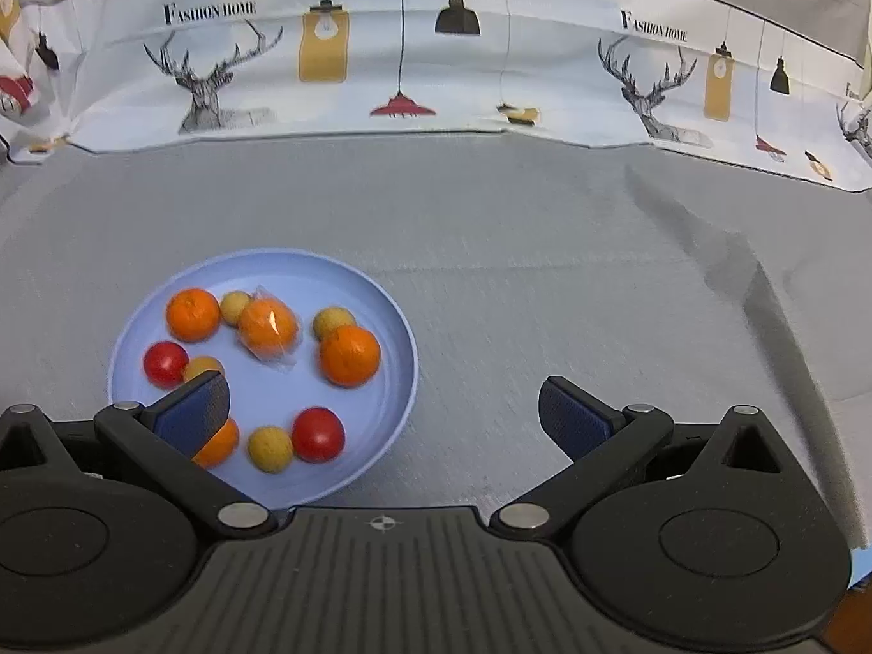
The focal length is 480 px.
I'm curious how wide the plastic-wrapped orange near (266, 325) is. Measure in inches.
1.6 in
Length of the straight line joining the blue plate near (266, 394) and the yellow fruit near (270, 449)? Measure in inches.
2.1 in
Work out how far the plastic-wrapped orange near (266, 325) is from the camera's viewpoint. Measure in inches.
11.5 in
